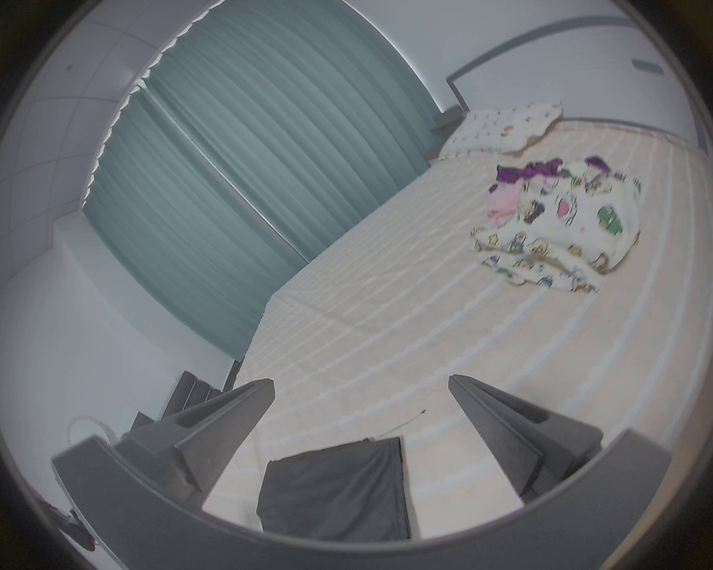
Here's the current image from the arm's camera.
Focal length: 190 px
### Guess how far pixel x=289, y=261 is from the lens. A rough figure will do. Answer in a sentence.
The photo places pixel x=289, y=261 at a depth of 165 centimetres.

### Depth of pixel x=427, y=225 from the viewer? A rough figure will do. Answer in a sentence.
Pixel x=427, y=225 appears at a camera distance of 63 centimetres.

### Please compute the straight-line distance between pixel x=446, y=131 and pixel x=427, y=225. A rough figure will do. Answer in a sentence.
The direct distance between pixel x=446, y=131 and pixel x=427, y=225 works out to 127 centimetres.

